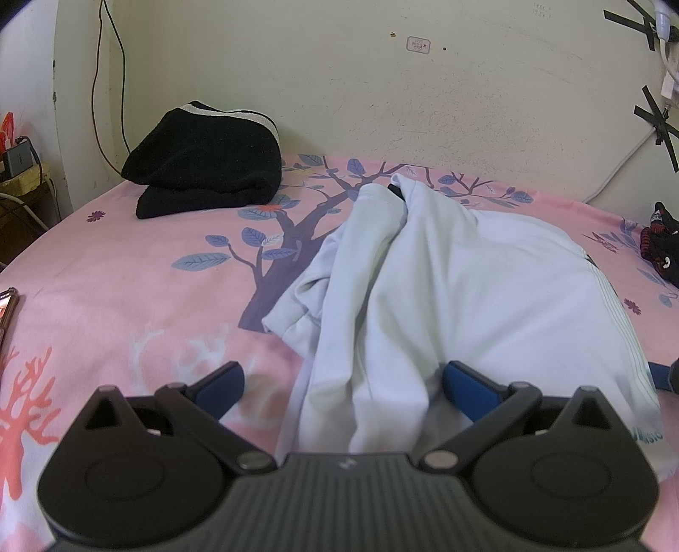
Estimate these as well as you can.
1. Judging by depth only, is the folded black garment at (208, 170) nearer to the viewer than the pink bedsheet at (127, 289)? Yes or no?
no
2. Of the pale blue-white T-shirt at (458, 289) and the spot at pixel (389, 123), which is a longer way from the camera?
the spot at pixel (389, 123)
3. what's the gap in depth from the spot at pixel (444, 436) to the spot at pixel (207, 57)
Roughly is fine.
approximately 255 mm
